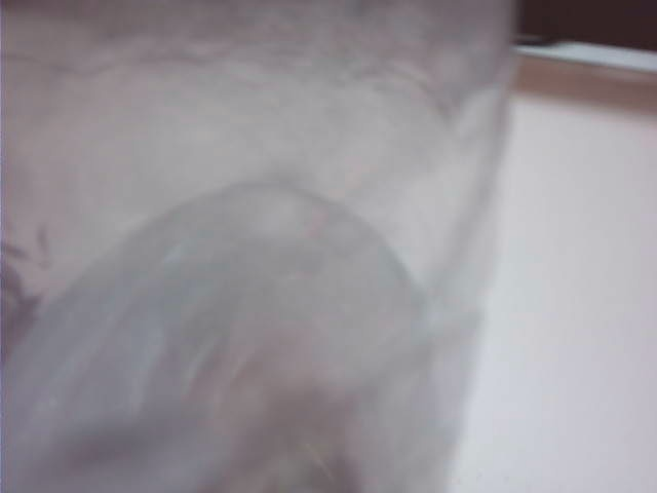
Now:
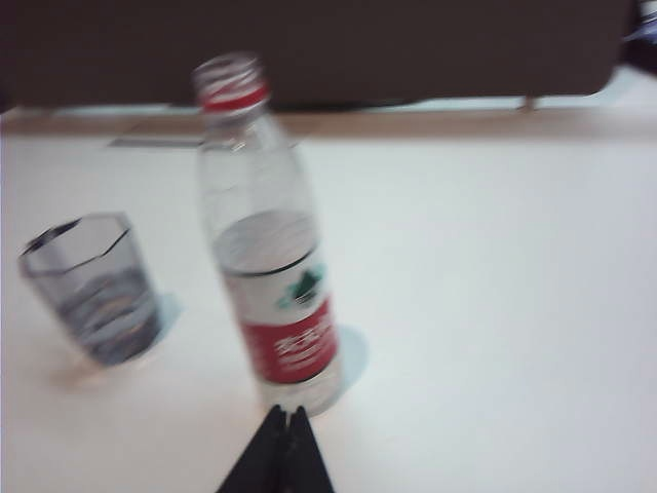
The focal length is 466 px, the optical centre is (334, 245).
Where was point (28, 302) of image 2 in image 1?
out of view
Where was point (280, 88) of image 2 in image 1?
out of view
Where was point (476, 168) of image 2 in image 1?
out of view
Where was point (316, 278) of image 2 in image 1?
out of view
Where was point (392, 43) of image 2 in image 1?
out of view
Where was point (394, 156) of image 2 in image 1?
[525, 122]
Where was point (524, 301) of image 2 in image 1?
out of view
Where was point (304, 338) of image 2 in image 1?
out of view
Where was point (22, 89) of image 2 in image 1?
out of view
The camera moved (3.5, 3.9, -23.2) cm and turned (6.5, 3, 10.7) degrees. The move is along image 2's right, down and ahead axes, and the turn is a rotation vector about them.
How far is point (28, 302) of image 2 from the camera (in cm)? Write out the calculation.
Match in image 1: out of view, so can't triangulate
Estimated depth ≈ 48.7 cm
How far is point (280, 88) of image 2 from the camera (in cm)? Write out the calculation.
Match in image 1: out of view, so can't triangulate
Estimated depth ≈ 79.1 cm
